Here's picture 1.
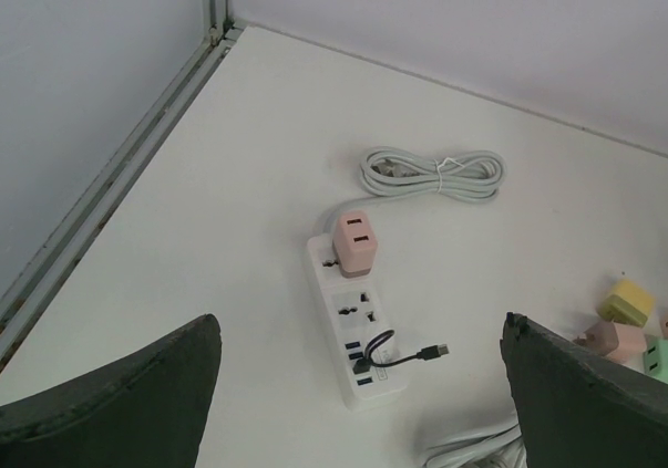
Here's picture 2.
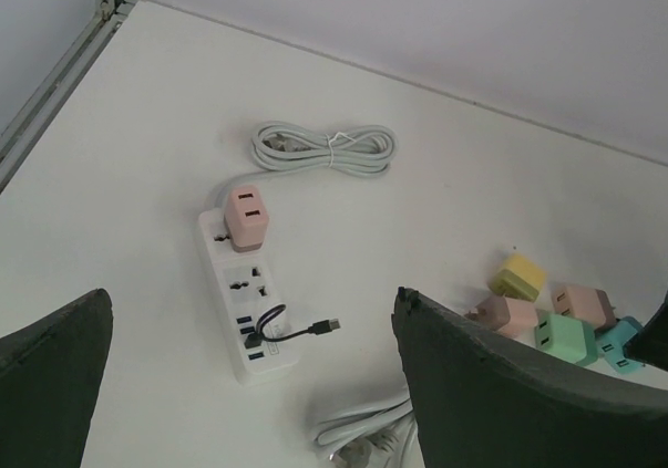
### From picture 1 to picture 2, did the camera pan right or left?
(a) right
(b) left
(a) right

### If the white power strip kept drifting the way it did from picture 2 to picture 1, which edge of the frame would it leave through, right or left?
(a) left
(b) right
(b) right

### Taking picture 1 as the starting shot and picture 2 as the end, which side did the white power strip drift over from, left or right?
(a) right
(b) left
(a) right

